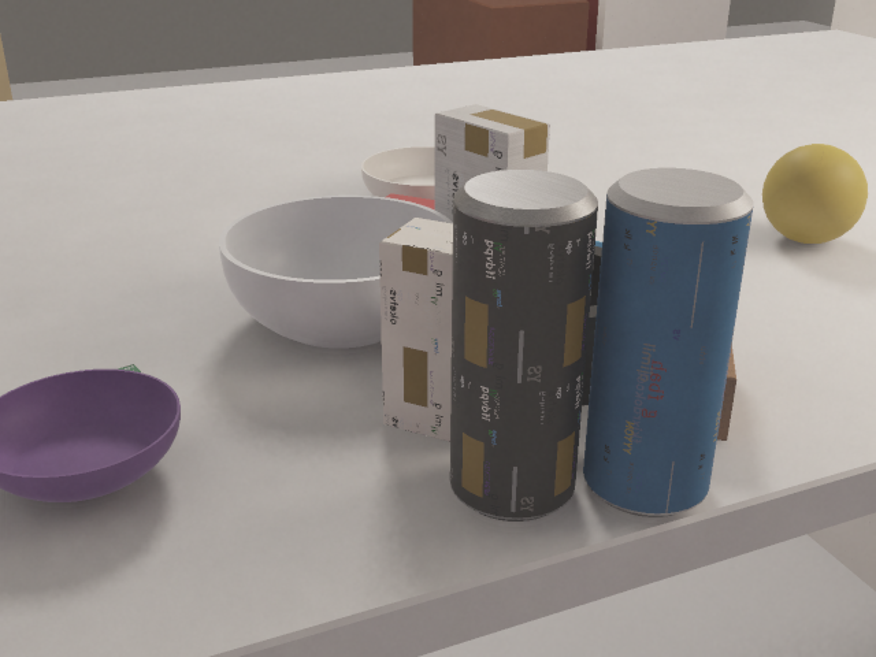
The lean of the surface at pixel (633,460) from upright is 0 deg.
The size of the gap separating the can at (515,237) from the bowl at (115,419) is 115 mm.
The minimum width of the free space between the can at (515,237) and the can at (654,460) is 4 mm.
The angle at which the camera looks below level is 27 deg.
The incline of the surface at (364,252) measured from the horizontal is 56 deg.
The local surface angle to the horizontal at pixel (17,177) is 0 deg.
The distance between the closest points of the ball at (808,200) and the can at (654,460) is 269 mm.
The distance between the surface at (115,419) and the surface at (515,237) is 220 mm.
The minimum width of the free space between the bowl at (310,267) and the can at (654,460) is 122 mm.
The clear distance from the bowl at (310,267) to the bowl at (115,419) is 75 mm.
